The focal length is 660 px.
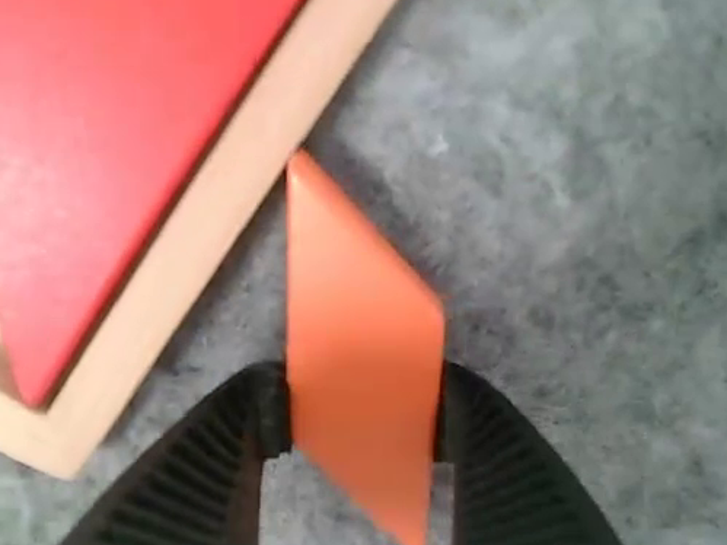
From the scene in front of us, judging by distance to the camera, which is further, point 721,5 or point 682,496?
point 682,496

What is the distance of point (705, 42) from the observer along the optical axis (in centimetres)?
10.6

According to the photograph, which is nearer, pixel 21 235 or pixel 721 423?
pixel 21 235

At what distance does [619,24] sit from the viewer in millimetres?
105

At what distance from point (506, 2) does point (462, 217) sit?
0.035m

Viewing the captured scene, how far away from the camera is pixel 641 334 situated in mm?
118

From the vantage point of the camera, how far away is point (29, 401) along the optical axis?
11.0 cm

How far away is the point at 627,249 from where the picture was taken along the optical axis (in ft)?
0.373

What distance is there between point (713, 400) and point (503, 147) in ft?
0.207

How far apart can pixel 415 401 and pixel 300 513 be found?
0.035 metres

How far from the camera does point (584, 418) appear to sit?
122 mm

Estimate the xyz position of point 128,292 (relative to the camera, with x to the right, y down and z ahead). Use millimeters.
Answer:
(-37, 3, 106)

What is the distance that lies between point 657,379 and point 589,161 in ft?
0.142

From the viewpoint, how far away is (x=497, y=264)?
0.114 m

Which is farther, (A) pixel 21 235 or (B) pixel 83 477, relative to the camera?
(B) pixel 83 477

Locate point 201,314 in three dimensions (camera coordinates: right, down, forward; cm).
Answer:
(-2.8, 0.7, 11.6)

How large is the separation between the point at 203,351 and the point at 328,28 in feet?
0.194

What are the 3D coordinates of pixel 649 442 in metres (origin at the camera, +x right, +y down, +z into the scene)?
(0.055, 0.032, 0.124)

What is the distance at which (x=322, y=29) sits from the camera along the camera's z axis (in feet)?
0.315

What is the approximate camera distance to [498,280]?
115 millimetres
